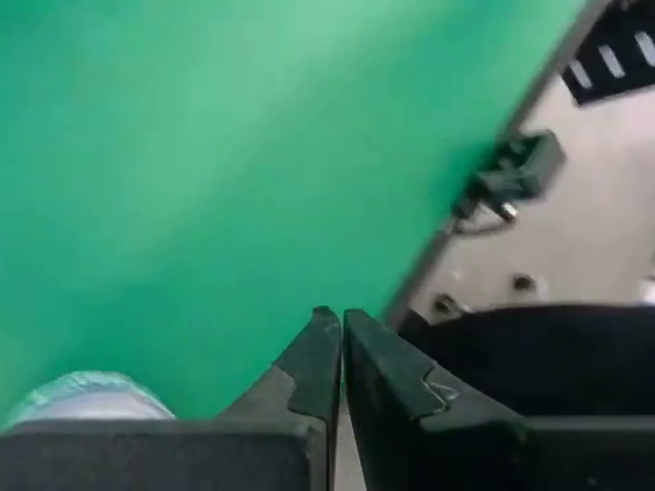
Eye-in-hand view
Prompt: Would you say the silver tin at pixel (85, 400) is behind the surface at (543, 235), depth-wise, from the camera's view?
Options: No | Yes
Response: No

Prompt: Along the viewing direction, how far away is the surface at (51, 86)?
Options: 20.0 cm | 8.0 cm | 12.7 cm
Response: 20.0 cm

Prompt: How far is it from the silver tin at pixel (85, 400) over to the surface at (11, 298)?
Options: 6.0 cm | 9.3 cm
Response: 6.0 cm

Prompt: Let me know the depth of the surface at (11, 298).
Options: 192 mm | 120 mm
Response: 192 mm

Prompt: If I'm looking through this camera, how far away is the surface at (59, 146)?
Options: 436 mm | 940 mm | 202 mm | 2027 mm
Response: 202 mm

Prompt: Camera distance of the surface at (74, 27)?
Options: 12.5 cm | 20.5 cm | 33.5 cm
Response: 20.5 cm

